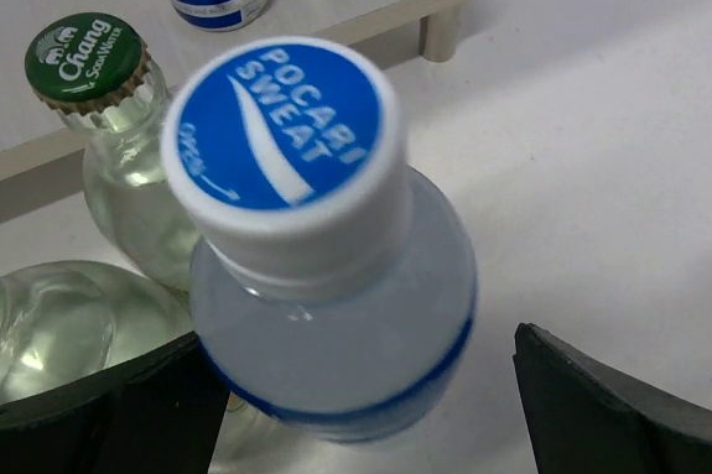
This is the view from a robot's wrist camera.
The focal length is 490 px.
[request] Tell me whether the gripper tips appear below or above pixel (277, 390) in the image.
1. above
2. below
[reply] 1.
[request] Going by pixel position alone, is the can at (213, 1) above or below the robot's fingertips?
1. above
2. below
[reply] 1.
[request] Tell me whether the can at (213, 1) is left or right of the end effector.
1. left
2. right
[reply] 1.
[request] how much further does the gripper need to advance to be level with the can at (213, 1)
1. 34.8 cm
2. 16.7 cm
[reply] 2.
